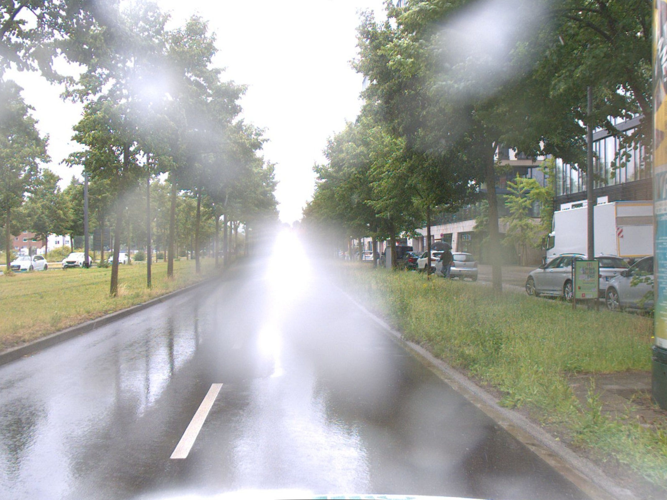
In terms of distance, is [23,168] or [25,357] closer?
[25,357]

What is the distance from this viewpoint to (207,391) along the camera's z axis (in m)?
7.69

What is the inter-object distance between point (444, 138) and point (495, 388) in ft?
45.4

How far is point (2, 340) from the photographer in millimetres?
10170

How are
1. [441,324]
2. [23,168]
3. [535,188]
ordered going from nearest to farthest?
1. [441,324]
2. [23,168]
3. [535,188]

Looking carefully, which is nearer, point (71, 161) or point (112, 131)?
point (112, 131)

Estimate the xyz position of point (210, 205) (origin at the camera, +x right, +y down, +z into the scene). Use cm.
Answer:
(-899, -310, 4895)

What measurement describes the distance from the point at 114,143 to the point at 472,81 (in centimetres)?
1138

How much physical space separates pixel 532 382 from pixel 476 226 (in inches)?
2478

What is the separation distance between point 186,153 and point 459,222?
49941mm

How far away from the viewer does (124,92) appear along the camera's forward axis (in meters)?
21.7

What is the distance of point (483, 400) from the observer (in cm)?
852

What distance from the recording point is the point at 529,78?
11.9m

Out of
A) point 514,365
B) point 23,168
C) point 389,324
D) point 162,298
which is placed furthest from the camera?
point 23,168

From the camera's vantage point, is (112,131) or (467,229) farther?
(467,229)

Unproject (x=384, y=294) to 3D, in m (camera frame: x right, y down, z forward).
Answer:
(1.49, 1.23, 19.50)

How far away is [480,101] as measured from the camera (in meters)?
12.0

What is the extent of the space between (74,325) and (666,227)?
10315 mm

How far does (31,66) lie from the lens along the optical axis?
35.7 ft

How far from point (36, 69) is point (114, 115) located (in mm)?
7749

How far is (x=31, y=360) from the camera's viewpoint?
386 inches

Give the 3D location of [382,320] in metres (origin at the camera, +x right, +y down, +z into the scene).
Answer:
(1.15, 1.58, 15.90)

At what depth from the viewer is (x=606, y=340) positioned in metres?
9.77
